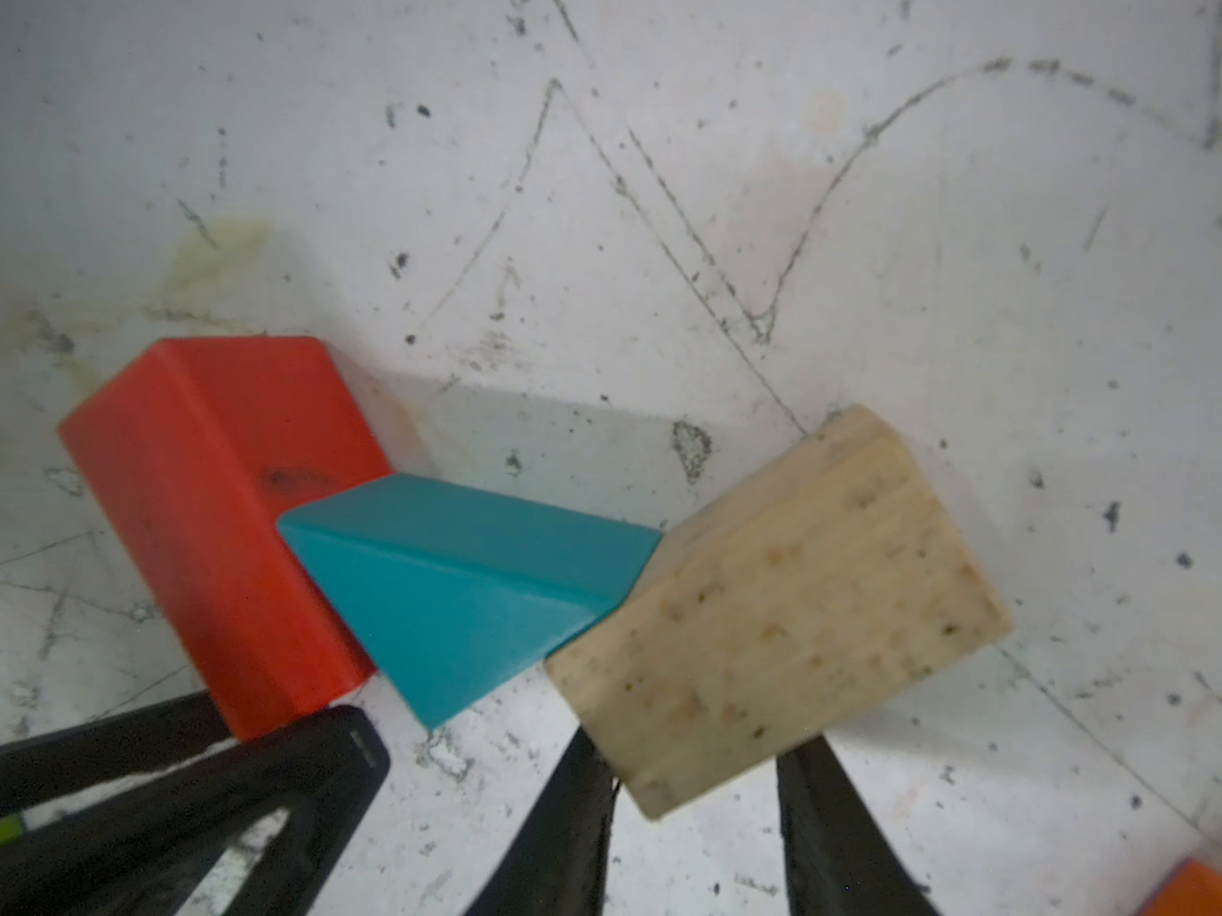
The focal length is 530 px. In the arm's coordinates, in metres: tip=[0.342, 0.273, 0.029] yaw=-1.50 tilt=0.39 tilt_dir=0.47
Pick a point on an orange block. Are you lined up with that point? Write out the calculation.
Orange block: at (225, 433)
Where the gripper would land: (693, 738)
Offset right in the image ≈ -0.072 m
Offset up in the image ≈ 0.051 m
Image right, in the arm's axes = (cos(yaw), sin(yaw)) = (cos(-1.50), sin(-1.50)) = (0.071, -0.997)
Image up, in the arm's axes = (-sin(yaw), cos(yaw)) = (0.997, 0.071)
Move = offset right · image right + offset up · image up = -0.072 · (0.071, -0.997) + 0.051 · (0.997, 0.071) = (0.046, 0.075) m
Target = tip + move = (0.342, 0.273) + (0.046, 0.075) = (0.388, 0.348) m
Distance to move = √(0.046² + 0.075²) = 0.088 m
Lined up (within 0.02 m)? 0.088 ≥ 0.02, so no
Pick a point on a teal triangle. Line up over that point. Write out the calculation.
Teal triangle: at (463, 577)
Where the gripper would land: (693, 738)
Offset right in the image ≈ -0.032 m
Offset up in the image ≈ 0.031 m
Image right, in the arm's axes = (cos(yaw), sin(yaw)) = (cos(-1.50), sin(-1.50)) = (0.071, -0.997)
Image up, in the arm's axes = (-sin(yaw), cos(yaw)) = (0.997, 0.071)
Move = offset right · image right + offset up · image up = -0.032 · (0.071, -0.997) + 0.031 · (0.997, 0.071) = (0.029, 0.034) m
Target = tip + move = (0.342, 0.273) + (0.029, 0.034) = (0.371, 0.307) m
Distance to move = √(0.029² + 0.034²) = 0.045 m
Already lined up (within 0.02 m)? 0.045 ≥ 0.02, so no
